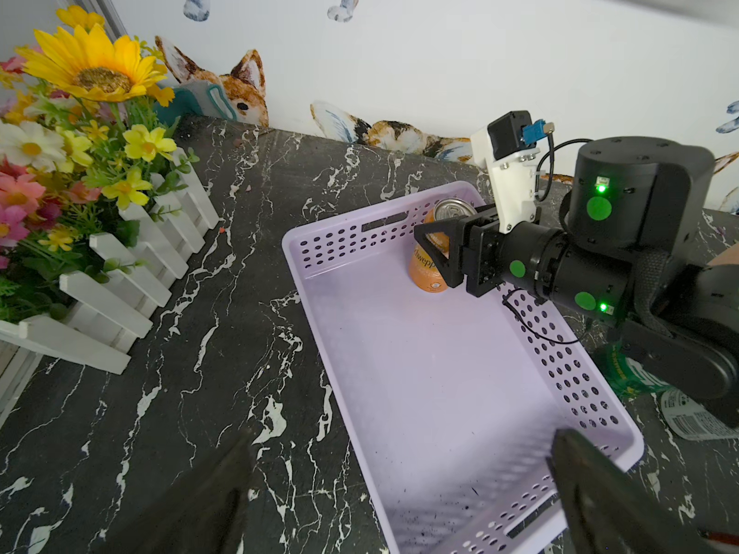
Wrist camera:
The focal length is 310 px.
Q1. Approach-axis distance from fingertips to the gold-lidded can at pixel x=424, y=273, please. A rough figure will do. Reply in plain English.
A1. The gold-lidded can at pixel x=424, y=273 lies ahead of the gripper tips, along the gripper axis, by 28cm.

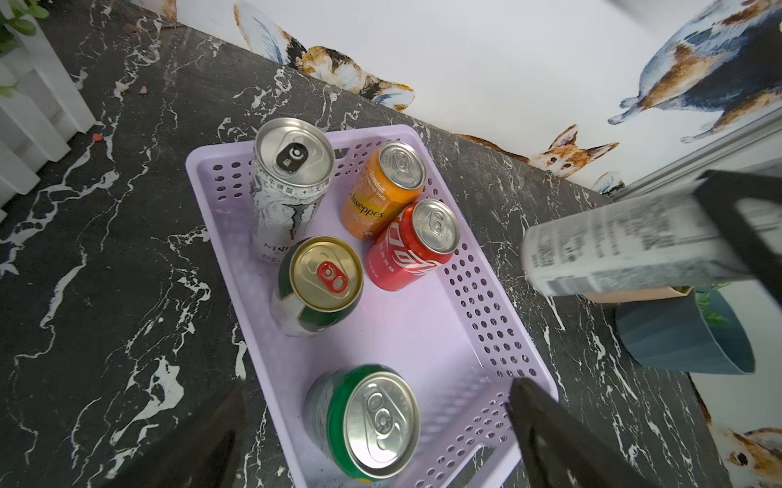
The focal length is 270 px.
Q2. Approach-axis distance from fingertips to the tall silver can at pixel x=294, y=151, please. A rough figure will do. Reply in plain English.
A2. The tall silver can at pixel x=294, y=151 lies ahead of the gripper tips, along the gripper axis, by 13cm.

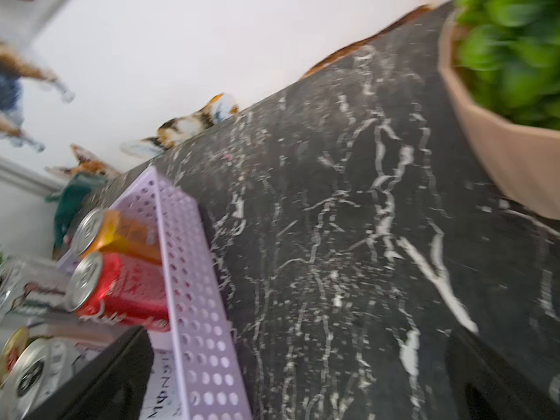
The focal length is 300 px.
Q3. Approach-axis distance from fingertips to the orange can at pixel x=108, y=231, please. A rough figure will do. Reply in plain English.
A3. The orange can at pixel x=108, y=231 lies ahead of the gripper tips, along the gripper axis, by 21cm.

